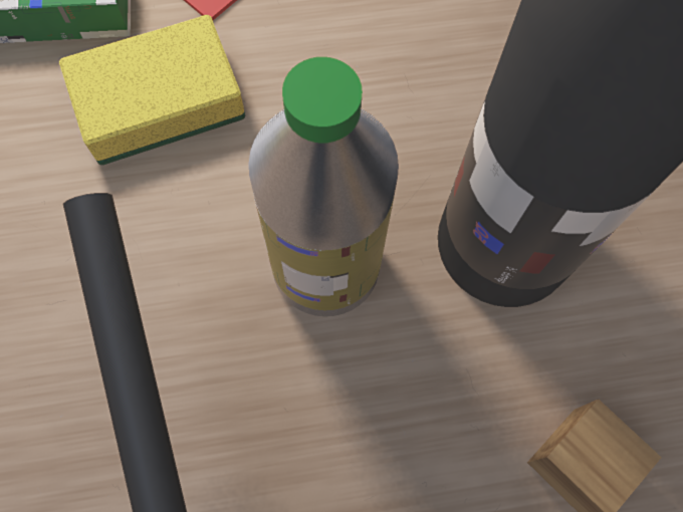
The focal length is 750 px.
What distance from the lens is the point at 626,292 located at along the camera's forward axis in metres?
0.47

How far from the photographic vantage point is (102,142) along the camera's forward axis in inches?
18.47

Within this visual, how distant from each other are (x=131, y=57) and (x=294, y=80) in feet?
0.80

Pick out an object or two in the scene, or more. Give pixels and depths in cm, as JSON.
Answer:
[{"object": "sponge", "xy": [152, 89], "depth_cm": 47.7}, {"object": "bottle", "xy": [323, 189], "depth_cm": 31.1}, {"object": "cube", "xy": [594, 461], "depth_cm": 39.5}]

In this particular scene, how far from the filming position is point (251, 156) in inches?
13.28

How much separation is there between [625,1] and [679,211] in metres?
0.30

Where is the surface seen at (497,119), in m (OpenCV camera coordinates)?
(0.065, -0.057, 0.312)

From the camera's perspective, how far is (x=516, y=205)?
1.110 feet

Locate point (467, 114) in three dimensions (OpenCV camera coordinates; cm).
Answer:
(8.6, -9.7, 51.1)

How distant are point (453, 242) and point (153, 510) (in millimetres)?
220

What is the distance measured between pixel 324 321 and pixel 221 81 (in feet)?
0.55

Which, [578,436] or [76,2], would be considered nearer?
[578,436]

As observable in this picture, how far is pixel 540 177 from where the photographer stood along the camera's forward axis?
306mm

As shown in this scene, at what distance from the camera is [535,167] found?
0.30 metres

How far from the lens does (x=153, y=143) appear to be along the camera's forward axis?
1.613 ft

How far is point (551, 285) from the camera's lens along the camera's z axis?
0.43m

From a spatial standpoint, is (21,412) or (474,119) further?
(474,119)

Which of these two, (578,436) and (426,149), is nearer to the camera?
(578,436)
